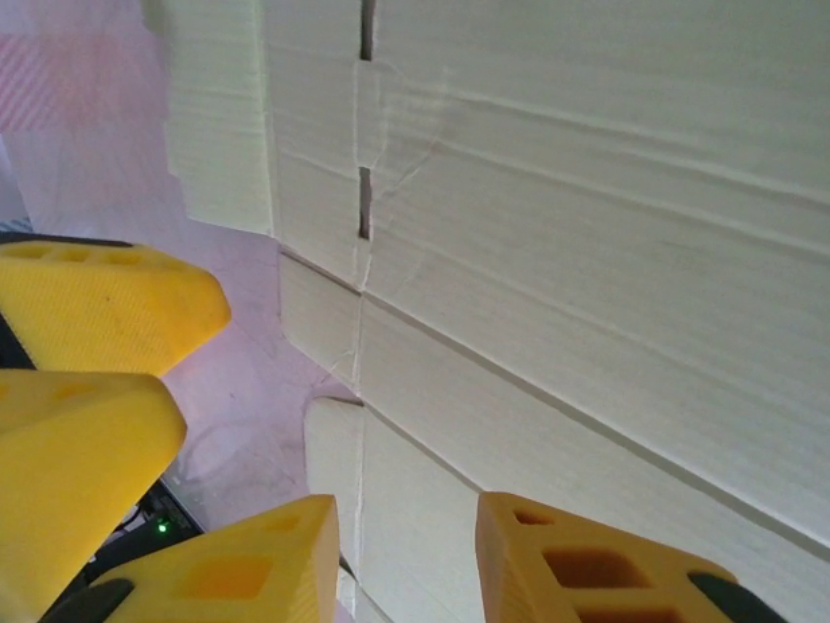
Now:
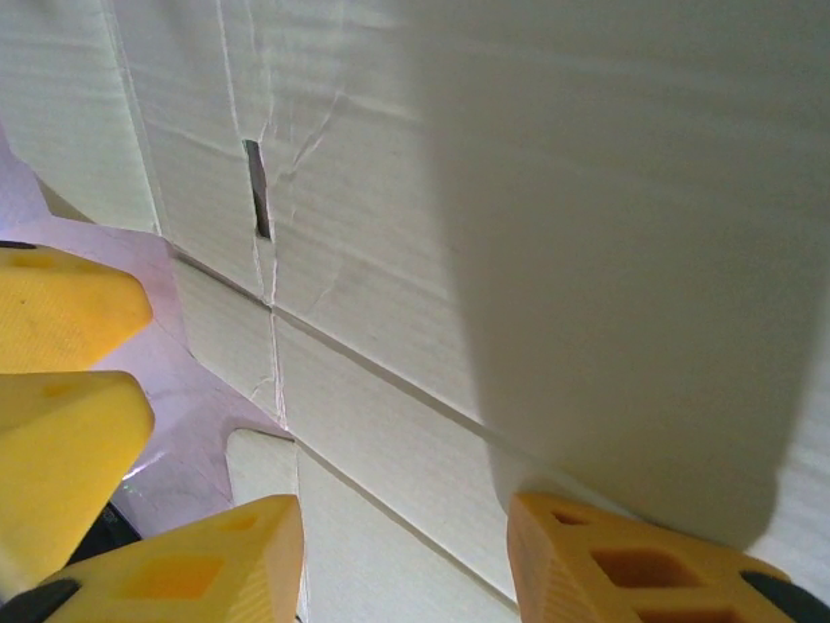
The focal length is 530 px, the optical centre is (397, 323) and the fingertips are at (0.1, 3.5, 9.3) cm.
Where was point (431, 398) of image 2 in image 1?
[482, 359]
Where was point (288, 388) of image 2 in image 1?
[365, 358]
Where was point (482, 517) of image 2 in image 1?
[513, 455]
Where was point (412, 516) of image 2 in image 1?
[460, 460]
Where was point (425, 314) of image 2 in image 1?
[484, 294]
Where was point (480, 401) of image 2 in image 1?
[520, 358]
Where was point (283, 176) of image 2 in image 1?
[386, 193]
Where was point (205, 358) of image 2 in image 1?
[295, 338]
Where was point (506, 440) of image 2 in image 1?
[538, 388]
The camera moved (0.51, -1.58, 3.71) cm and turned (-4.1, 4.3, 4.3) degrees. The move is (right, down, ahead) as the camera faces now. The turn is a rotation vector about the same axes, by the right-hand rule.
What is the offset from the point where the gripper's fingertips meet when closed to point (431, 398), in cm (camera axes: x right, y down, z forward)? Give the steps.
Same point in image 1: (482, 359)
Lens distortion: small
With the camera's turn undone = (482, 359) rotated by (4.1, -4.3, -4.3) degrees = (443, 316)
Shift in y = 316 − 398 = -82 px
Pixels from centre = 316 − 323 = -7 px
Depth = (focal length × move down − pixels from centre × move ahead) / shift = (530 × (-1.58) − (-7) × 3.71) / (-82) = (-837.4 − (-25.97)) / (-82) = -811.43 / (-82) = 9.9 cm
Right of the camera = (x − centre x) × depth / focal length = (431 − 397) × 9.9 / 530 = 0.6 cm
Down from the camera = (y − centre y) × depth / focal length = (398 − 323) × 9.9 / 530 = 1.4 cm
From the fingertips = (right, down, depth) − fingertips = (0.6, 1.4, 9.9) − (0.1, 3.5, 9.3) = (0.5, -2.1, 0.6) cm
If I closed now, would that point be between the fingertips? maybe
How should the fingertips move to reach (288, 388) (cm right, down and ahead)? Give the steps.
Same point in image 1: (365, 358)
Lens distortion: small
With the camera's turn undone = (365, 358) rotated by (4.1, -4.3, -4.3) degrees = (326, 324)
Shift in y = 324 − 388 = -64 px
Pixels from centre = 324 − 323 = 1 px
Depth = (focal length × move down − pixels from centre × move ahead) / shift = (530 × (-1.58) − 1 × 3.71) / (-64) = (-837.4 − 3.71) / (-64) = -841.11 / (-64) = 13.1 cm
Right of the camera = (x − centre x) × depth / focal length = (288 − 397) × 13.1 / 530 = -2.7 cm
Down from the camera = (y − centre y) × depth / focal length = (388 − 323) × 13.1 / 530 = 1.6 cm
From the fingertips = (right, down, depth) − fingertips = (-2.7, 1.6, 13.1) − (0.1, 3.5, 9.3) = (-2.8, -1.9, 3.8) cm
If I closed now, would that point be between the fingertips? no
